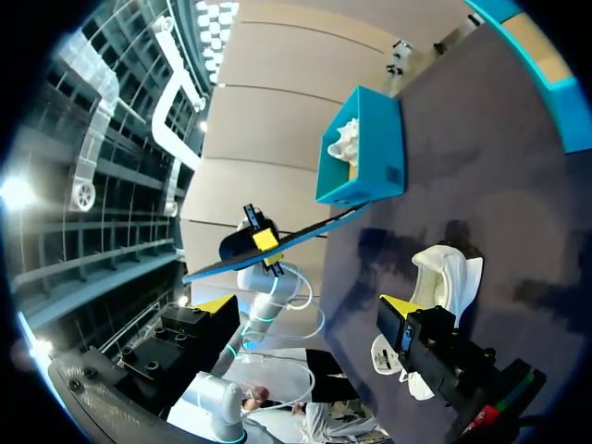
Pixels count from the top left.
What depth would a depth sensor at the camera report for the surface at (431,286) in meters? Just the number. 0.27
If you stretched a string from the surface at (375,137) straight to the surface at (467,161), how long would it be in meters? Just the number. 0.24
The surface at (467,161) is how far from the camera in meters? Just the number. 0.25
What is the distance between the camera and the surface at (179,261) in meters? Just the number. 6.20
